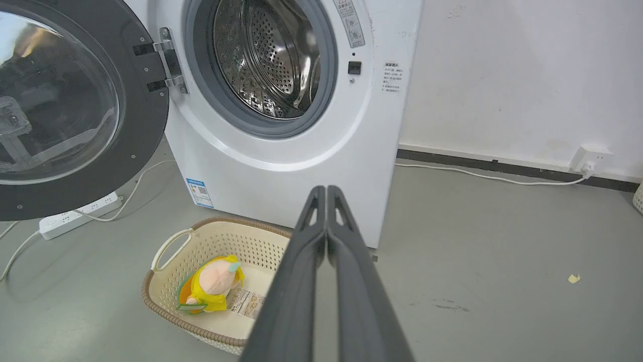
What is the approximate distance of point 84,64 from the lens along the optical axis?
40.5 cm

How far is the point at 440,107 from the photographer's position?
0.909m

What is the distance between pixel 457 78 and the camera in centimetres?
83.8

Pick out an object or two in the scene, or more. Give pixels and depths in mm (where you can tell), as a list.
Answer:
- door [61, 110]: 413 mm
- power strip [76, 216]

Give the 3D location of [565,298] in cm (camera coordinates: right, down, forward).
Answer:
(59.0, 29.1, 55.9)

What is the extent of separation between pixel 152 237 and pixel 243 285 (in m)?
0.371

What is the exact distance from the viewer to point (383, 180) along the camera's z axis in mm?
526

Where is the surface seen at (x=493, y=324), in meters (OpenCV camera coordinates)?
(0.384, 0.324, 0.527)

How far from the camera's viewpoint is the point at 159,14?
1.623 feet

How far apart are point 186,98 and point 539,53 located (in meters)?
1.023

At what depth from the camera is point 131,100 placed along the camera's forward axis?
1.625 ft

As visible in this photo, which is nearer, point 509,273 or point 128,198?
point 509,273

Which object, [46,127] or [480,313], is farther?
[480,313]

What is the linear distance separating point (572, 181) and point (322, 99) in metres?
1.028

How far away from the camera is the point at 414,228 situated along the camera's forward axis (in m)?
0.760

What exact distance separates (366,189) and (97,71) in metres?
0.562

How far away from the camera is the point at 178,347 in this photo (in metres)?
0.507

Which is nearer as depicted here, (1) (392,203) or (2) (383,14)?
(2) (383,14)
